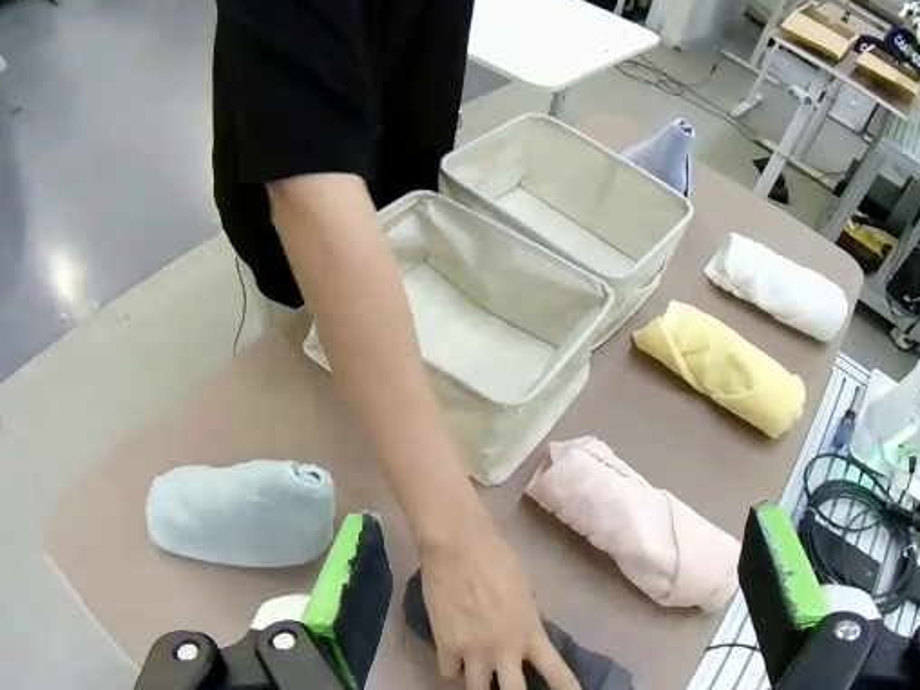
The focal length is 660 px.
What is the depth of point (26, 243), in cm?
174.6
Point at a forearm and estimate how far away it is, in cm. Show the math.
Pixel: (335, 243)
Opposite edges: (308, 176), (448, 532)
Apparent span = sqrt((448 - 308)^2 + (532 - 176)^2) = 383 px
Actual span ≈ 28.4 cm
Depth = focal length * actual span / apparent span = 660 * 28.4 / 383 = 48.9 cm
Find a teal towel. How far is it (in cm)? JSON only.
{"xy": [263, 513], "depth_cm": 48.5}
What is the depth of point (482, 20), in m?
1.43
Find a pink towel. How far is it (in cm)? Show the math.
Pixel: (669, 551)
Opposite edges: (613, 558), (662, 491)
Apparent span = sqrt((662 - 613)^2 + (558 - 491)^2) = 83 px
Actual span ≈ 8.1 cm
Depth = focal length * actual span / apparent span = 660 * 8.1 / 83 = 64.4 cm
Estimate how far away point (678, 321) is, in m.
0.79
